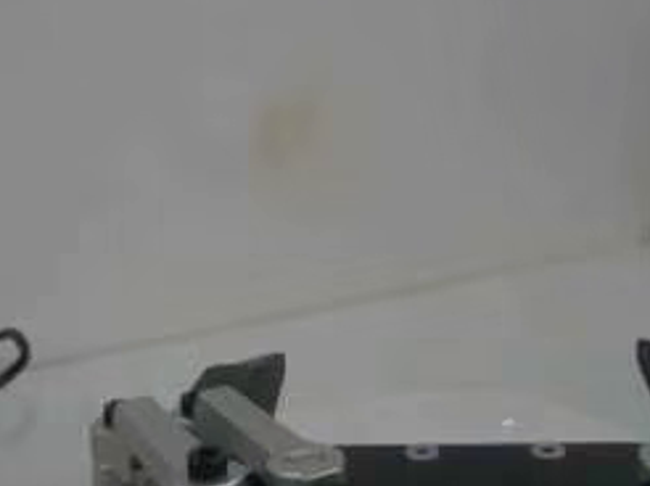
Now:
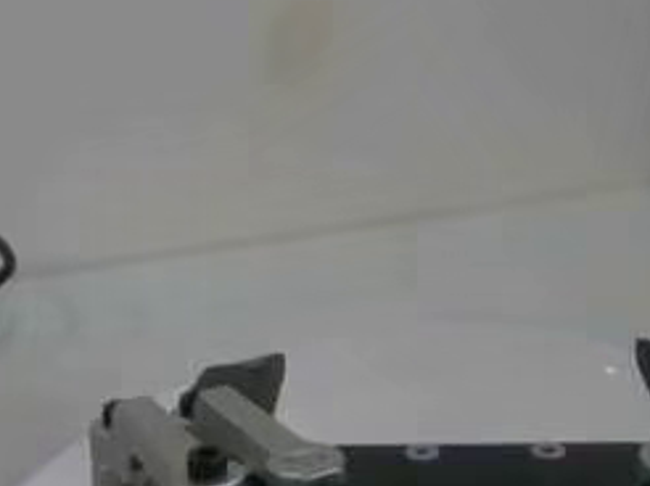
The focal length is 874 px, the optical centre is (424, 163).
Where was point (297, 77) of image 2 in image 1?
[290, 164]
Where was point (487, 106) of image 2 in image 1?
[472, 179]
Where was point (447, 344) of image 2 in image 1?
[420, 411]
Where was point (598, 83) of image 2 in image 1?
[578, 150]
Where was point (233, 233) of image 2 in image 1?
[239, 313]
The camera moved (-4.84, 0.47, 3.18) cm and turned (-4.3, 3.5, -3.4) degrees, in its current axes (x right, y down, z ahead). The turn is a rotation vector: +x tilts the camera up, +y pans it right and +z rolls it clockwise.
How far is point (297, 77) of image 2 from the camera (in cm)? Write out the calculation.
In image 1: (290, 164)
Lens distortion: small
With the camera's turn undone = (290, 164) rotated by (4.3, -3.5, 3.4) degrees = (236, 88)
Parallax in x = 236 - 297 = -61 px
Pixels from centre = 236 - 424 = -188 px
Depth = (focal length * move right - pixels from centre * move ahead) / parallax = (874 * (-4.84) - (-188) * 3.18) / (-61) = (-4230.16 - (-597.84)) / (-61) = -3632.32 / (-61) = 59.5 cm
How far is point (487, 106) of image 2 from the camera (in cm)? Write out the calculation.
In image 1: (472, 179)
Lens distortion: small
With the camera's turn undone = (472, 179) rotated by (4.3, -3.5, 3.4) degrees = (420, 115)
Parallax in x = 420 - 487 = -67 px
Pixels from centre = 420 - 424 = -4 px
Depth = (focal length * move right - pixels from centre * move ahead) / parallax = (874 * (-4.84) - (-4) * 3.18) / (-67) = (-4230.16 - (-12.72)) / (-67) = -4217.44 / (-67) = 62.9 cm
